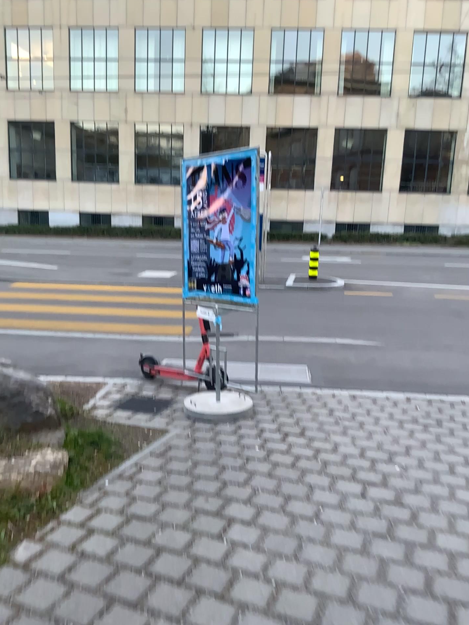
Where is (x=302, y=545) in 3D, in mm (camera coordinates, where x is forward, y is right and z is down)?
(2599, 337, 1149)

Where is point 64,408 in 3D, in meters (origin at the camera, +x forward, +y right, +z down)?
(3.72, -1.21, 0.68)

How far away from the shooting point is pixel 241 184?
4252 mm

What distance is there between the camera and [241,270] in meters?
4.35

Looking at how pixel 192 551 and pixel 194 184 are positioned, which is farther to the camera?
pixel 194 184

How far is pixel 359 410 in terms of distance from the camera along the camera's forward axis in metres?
4.78

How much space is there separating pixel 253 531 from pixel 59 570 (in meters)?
0.95

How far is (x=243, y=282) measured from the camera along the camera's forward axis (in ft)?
14.3

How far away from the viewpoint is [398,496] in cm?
315

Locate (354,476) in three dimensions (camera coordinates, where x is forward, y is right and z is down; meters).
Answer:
(3.39, 0.77, 1.06)

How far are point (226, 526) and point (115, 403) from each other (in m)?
2.09

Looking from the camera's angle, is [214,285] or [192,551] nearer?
[192,551]

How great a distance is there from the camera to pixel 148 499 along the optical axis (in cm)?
300

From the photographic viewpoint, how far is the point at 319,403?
4972 mm

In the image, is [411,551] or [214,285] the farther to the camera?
[214,285]

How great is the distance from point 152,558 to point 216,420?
6.28 ft

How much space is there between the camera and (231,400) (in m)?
4.72

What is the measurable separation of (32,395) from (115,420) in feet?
2.54

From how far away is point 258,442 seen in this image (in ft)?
12.8

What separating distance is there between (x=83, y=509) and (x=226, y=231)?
8.08 ft

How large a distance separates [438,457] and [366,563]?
1.49 metres
